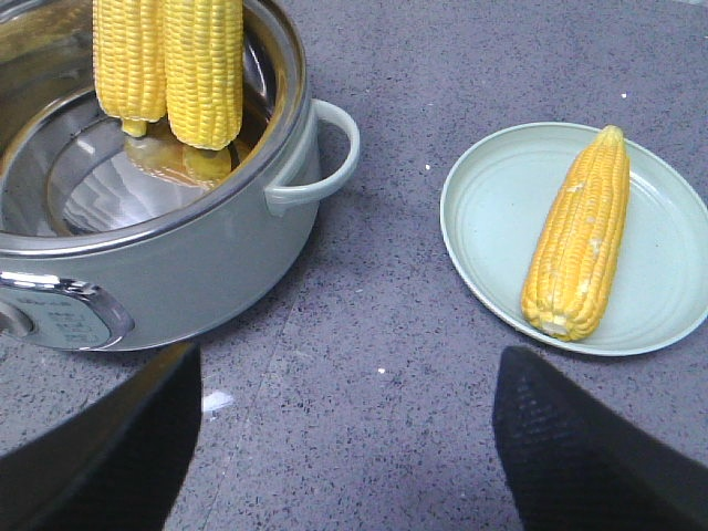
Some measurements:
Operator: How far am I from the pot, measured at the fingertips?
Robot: My estimate: 7.1 in.
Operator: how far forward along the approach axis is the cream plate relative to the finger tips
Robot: 12.6 in ahead.
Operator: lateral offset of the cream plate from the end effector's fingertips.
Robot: 4.8 in right or so.
